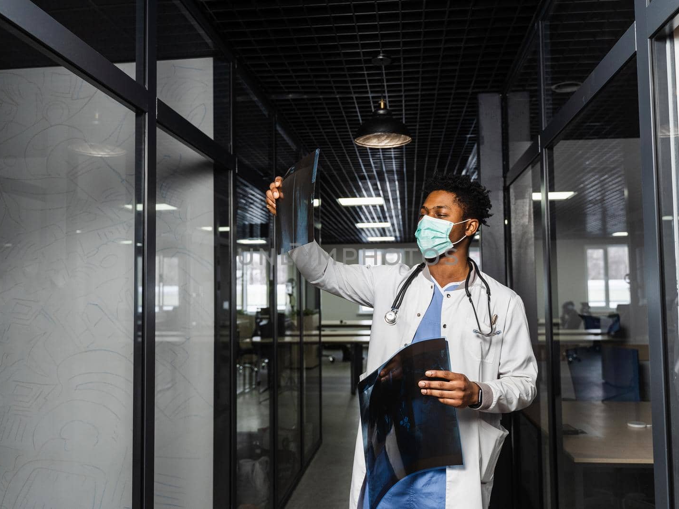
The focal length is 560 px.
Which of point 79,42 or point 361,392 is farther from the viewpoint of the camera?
point 361,392

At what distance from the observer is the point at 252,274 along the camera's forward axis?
3.41 m

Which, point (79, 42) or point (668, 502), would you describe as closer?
point (668, 502)

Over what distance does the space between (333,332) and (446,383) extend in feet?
26.2

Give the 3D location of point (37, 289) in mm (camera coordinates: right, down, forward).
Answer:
(-796, 93, 1494)

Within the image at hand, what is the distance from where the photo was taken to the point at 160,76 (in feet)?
6.93

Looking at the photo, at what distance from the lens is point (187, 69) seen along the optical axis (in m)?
2.48

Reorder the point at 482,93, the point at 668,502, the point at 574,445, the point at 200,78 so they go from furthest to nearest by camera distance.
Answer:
the point at 482,93
the point at 200,78
the point at 574,445
the point at 668,502

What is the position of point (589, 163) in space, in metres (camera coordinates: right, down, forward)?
(0.89, -0.32, 1.98)

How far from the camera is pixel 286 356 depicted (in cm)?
436

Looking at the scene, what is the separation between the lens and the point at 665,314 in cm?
128

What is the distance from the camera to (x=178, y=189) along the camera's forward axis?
2.39 m

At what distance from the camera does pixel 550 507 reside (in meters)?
2.55

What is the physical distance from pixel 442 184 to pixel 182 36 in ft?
4.23

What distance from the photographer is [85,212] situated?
5.68 ft

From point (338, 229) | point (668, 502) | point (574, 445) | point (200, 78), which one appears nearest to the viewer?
point (668, 502)

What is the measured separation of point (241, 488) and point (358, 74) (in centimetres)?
262

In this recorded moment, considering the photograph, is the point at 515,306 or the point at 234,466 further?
the point at 234,466

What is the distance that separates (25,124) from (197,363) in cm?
145

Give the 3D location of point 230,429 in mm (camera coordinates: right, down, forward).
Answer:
(-567, 907, 2929)

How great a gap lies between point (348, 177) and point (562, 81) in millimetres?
4446

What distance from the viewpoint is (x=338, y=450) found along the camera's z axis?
538cm

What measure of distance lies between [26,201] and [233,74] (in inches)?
75.4
